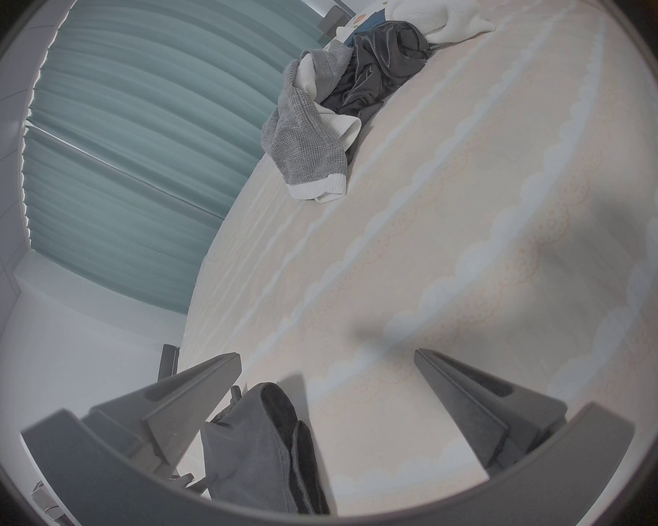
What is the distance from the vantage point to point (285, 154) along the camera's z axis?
9.16 inches

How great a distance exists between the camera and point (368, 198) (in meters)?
0.17

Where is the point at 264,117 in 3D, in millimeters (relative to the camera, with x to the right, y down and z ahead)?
(-439, -1009, 1078)

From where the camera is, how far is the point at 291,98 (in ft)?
0.55

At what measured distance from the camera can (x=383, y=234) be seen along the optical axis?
0.470 feet

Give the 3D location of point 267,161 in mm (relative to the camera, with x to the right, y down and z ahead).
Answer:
(-257, -426, 720)

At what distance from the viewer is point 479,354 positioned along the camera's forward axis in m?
0.07

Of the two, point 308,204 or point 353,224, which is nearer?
point 353,224

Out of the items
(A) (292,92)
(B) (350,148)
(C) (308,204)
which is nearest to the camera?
(A) (292,92)

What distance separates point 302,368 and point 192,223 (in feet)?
5.86

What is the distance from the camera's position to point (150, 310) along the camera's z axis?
1.80 m

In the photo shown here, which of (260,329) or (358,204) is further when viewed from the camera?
(260,329)

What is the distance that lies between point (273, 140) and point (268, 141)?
4.5 centimetres

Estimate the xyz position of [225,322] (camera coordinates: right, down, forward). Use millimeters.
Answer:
(-215, 125, 358)

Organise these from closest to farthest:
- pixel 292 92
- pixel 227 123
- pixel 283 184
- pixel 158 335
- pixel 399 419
pixel 399 419 < pixel 292 92 < pixel 283 184 < pixel 227 123 < pixel 158 335

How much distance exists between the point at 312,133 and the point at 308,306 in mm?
189

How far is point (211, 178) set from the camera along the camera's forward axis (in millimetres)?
1245

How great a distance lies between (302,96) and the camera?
6.42 inches

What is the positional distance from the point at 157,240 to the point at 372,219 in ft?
6.80

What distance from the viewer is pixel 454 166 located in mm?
113

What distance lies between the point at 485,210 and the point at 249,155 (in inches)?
60.18

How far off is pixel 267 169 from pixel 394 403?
0.74 meters

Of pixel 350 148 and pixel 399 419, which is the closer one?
pixel 399 419
